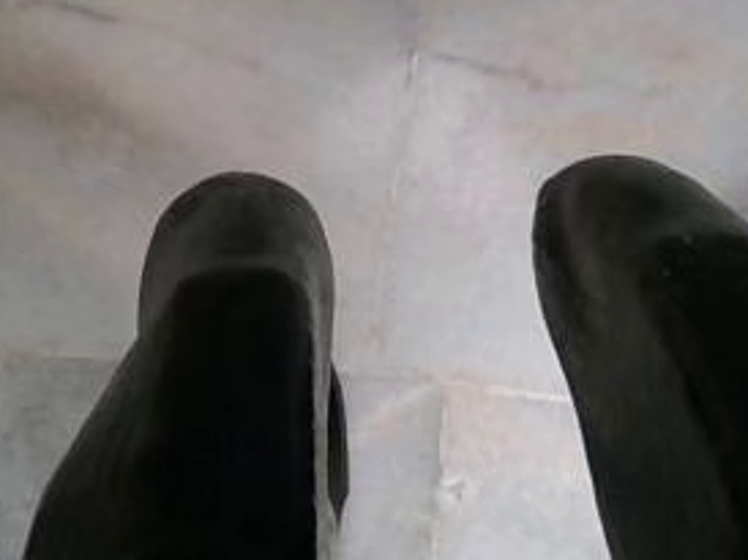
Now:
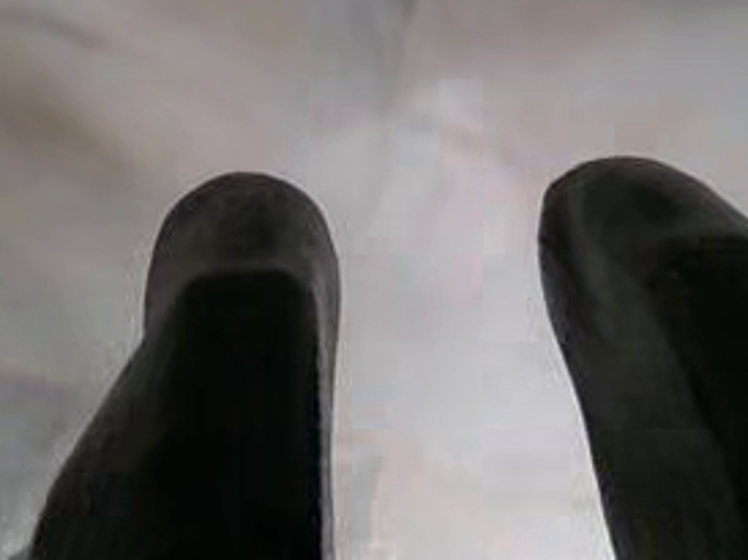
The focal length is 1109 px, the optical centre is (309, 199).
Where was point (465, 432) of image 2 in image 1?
[528, 359]
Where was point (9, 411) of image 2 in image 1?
[75, 394]
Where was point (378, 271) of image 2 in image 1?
[421, 211]
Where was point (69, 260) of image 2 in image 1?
[115, 238]
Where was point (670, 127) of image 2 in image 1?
[691, 32]
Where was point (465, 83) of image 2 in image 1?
[483, 14]
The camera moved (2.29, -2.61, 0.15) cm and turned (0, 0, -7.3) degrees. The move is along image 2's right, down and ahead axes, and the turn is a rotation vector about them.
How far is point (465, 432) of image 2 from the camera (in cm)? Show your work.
In image 1: (528, 359)
Lens distortion: small
Corrected for the turn = (528, 359) rotated by (0, 0, 7.3) degrees = (506, 386)
Disparity in y = 386 - 432 = -46 px
Pixels from centre = 386 - 199 = 187 px
Depth = (focal length · move down - pixels from centre · move ahead) / disparity = (1109 · (-2.61) - 187 · 0.15) / (-46) = (-2894.49 - 28.05) / (-46) = -2922.54 / (-46) = 63.5 cm
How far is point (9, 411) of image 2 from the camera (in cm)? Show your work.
In image 1: (75, 394)
Lens distortion: small
Corrected for the turn = (75, 394) rotated by (0, 0, 7.3) degrees = (52, 363)
Disparity in y = 363 - 411 = -48 px
Pixels from centre = 363 - 199 = 164 px
Depth = (focal length · move down - pixels from centre · move ahead) / disparity = (1109 · (-2.61) - 164 · 0.15) / (-48) = (-2894.49 - 24.6) / (-48) = -2919.09 / (-48) = 60.8 cm
